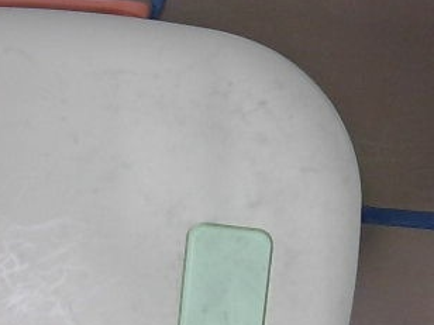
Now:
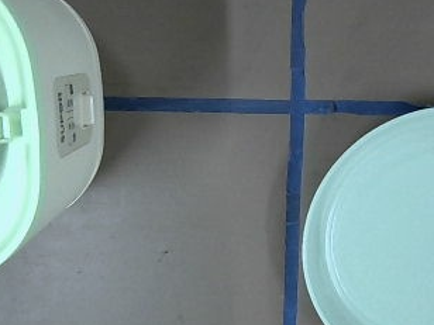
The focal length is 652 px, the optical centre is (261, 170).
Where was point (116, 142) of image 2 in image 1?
hidden
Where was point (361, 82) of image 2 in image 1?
out of view
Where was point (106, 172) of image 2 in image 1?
hidden
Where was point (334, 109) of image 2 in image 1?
out of view
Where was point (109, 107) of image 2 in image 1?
hidden
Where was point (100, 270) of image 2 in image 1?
out of view
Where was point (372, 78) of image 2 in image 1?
out of view
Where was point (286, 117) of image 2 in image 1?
out of view
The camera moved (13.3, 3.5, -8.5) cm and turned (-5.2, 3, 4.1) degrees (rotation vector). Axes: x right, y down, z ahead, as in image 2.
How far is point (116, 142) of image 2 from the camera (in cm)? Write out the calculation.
Match in image 1: hidden, so can't triangulate
Estimated depth ≈ 47.4 cm
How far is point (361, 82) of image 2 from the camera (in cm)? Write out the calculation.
Match in image 1: out of view, so can't triangulate
Estimated depth ≈ 45.7 cm
